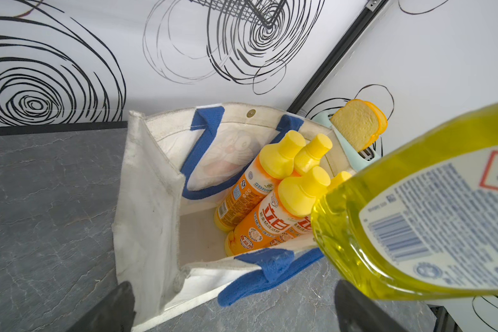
Question: I need to center on the shopping bag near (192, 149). Shift left or right? Tell me briefly.
Answer: My answer: left.

Question: Is the orange bottle near (285, 205) left or right of the robot hand? Tell me briefly.
Answer: The orange bottle near (285, 205)? right.

Question: How far is the shopping bag beyond where the jaws currently end, along the gripper axis? Tell me briefly.
Answer: Approx. 18.1 centimetres.

Question: By how much should the gripper move forward to bring its tips level with the orange bottle near (285, 205)? Tell me briefly.
Answer: Approximately 16.1 centimetres.

